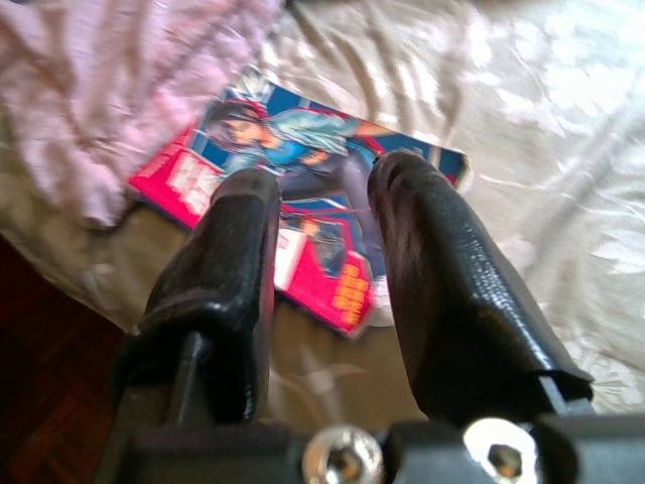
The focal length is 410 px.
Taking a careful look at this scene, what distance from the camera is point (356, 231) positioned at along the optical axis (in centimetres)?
26.8

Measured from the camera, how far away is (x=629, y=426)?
0.189 ft

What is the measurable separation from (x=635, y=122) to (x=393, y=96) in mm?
192

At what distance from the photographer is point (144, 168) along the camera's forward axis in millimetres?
314

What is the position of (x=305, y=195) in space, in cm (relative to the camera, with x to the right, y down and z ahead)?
(-1.1, -3.2, 28.8)

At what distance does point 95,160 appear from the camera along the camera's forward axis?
0.309 meters

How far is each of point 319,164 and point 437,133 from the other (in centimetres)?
10.2

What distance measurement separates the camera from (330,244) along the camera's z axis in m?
0.264

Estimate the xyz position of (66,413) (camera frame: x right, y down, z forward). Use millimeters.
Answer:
(-464, 316, 736)

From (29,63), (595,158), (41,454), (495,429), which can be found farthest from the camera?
(41,454)

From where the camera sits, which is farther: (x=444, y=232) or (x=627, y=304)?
(x=627, y=304)

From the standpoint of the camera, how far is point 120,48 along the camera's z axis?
35.4cm

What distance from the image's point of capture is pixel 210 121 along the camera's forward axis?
33.5cm

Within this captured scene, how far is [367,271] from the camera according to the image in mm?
252

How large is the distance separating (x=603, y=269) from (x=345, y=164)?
0.184 metres

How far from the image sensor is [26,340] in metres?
0.791

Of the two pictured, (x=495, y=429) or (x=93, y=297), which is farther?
(x=93, y=297)

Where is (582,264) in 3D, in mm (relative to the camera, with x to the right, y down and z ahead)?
(170, 16, 261)

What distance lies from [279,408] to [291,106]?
0.234m

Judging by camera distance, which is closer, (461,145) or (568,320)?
(568,320)

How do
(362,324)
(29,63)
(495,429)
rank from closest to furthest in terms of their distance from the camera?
1. (495,429)
2. (362,324)
3. (29,63)

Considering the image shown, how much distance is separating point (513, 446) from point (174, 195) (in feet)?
0.929

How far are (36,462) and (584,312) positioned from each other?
0.877m
